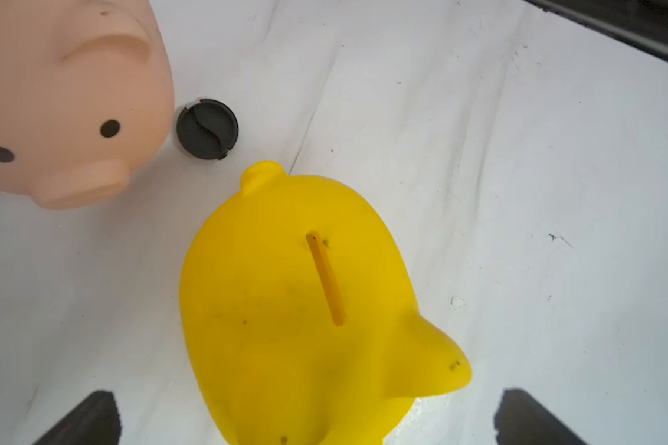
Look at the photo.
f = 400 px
how far should the hand go to the side and up or down to be in front of the peach-pink piggy bank @ (17, 47)
A. left 9.6 cm / up 6.8 cm B. right 9.6 cm / down 6.8 cm C. left 9.6 cm / down 6.8 cm D. right 9.6 cm / up 6.8 cm
A. left 9.6 cm / up 6.8 cm
Side offset from my fingertips to the yellow piggy bank @ (317, 352) in centimeters?
right 0.2 cm
